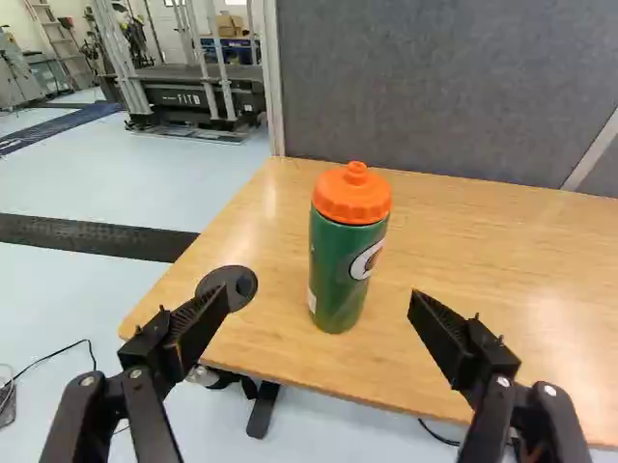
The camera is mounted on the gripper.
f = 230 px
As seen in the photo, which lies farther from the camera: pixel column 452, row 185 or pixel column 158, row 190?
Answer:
Pixel column 158, row 190.
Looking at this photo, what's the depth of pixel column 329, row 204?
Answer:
0.17 m.
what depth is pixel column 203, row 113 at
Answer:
2.41 m.
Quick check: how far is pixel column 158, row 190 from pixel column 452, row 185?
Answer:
2.01 m.
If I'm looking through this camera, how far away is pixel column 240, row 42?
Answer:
3.95 m.
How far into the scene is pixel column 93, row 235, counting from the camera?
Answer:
1.37 m.
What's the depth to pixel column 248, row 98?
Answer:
2.22 m.
